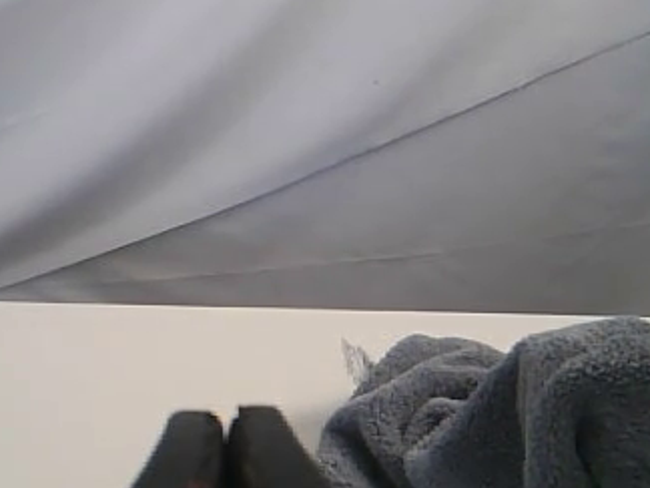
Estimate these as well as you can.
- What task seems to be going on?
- The robot seems to be handling a cloth on a table, perhaps to fold or move it.
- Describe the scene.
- A crumpled, fluffy dark grey cloth lies on a pale cream surface at the lower right, with the dark gripper tips beside it at the bottom. Behind the surface hangs a light grey sheet of fabric with soft folds and a diagonal edge or seam.
- From the viewpoint of this shot, is pixel (11,139) under 40 cm away?
- no
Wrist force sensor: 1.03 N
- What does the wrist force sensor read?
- 1.03 N
- Measure the straight-line distance from pixel (103,197) to the towel near (624,478).
- 55.6 cm
- Need depth of the towel near (624,478) from the camera.
- 23.6 cm
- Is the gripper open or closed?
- Closed, or very nearly so.
- Pixel (103,197) nearer to the lens than pixel (89,382)?
- no
